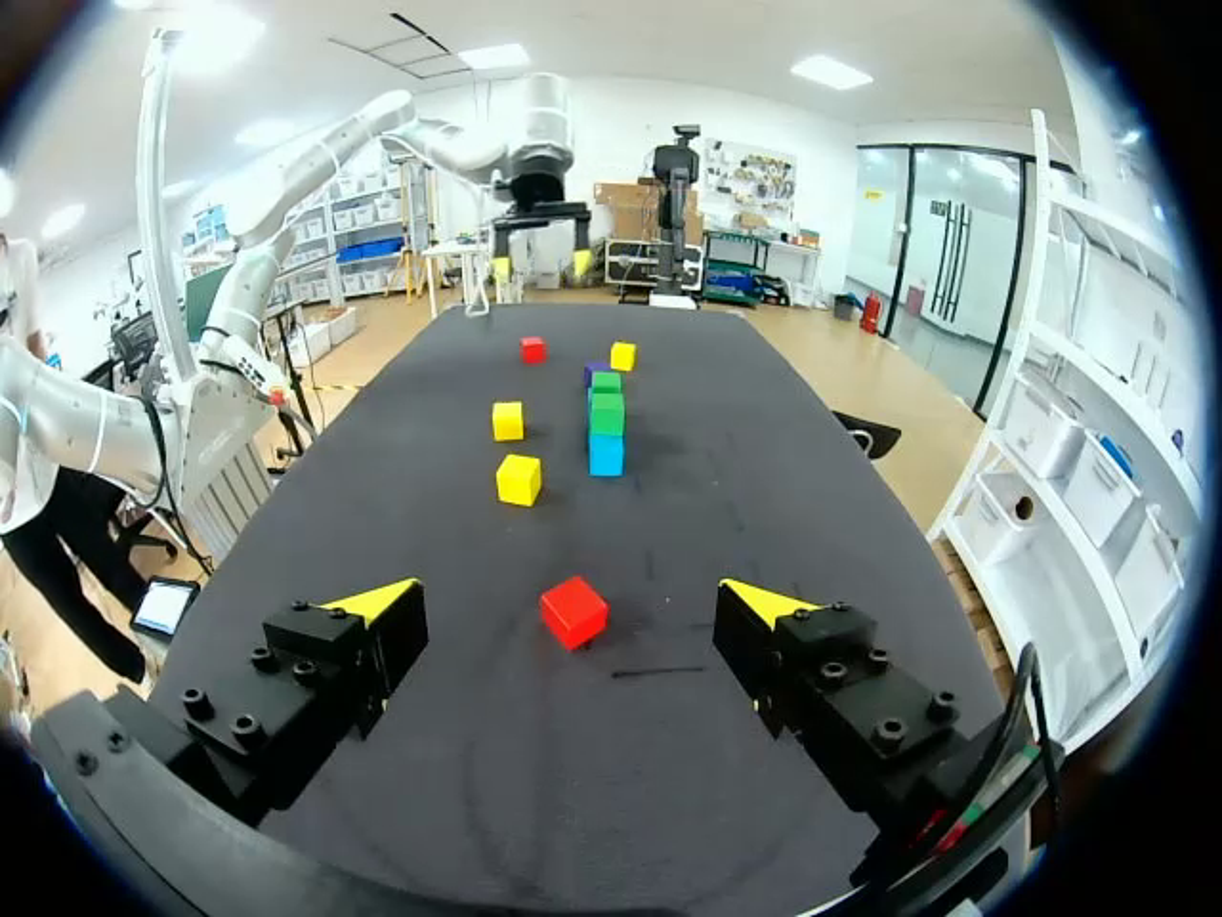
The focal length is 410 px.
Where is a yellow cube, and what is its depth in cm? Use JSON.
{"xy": [520, 476], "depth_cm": 33.2}
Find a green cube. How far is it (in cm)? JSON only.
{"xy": [604, 402], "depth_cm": 37.8}
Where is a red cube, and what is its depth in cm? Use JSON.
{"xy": [575, 610], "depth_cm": 22.7}
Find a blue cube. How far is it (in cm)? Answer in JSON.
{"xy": [604, 447], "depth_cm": 37.1}
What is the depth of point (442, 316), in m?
0.804
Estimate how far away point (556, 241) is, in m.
3.968
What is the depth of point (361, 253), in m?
3.763
